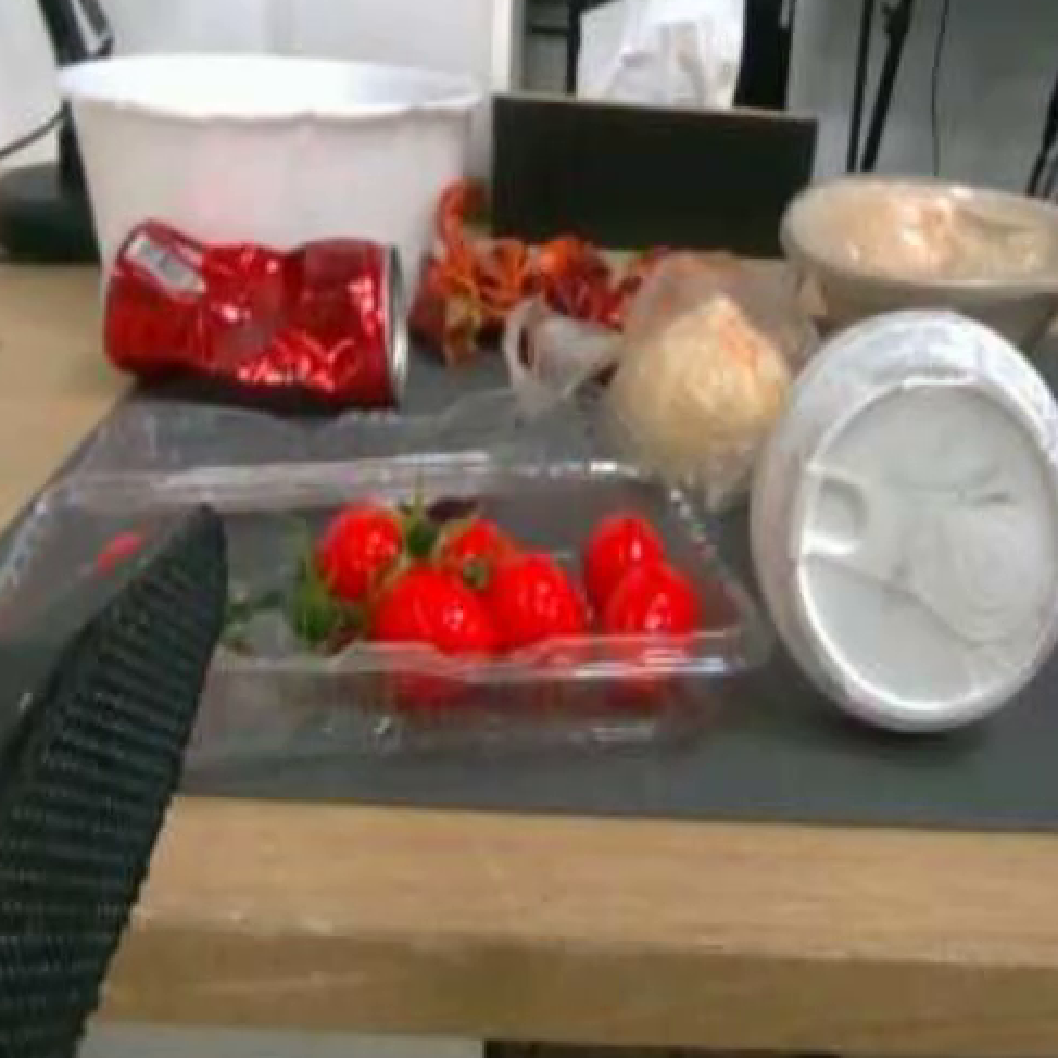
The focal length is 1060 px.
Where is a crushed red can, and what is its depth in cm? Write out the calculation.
Pixel: (281, 329)
Edge pixels: (105, 304), (405, 333)
Apparent size = √((405 − 105)² + (333 − 304)²) = 301 px
True size ≈ 12.7 cm
Depth = focal length × true size ÷ apparent size = 1060 × 12.7 ÷ 301 = 44.7 cm
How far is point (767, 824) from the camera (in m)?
0.26
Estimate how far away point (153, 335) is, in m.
0.44
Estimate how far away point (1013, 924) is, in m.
0.23
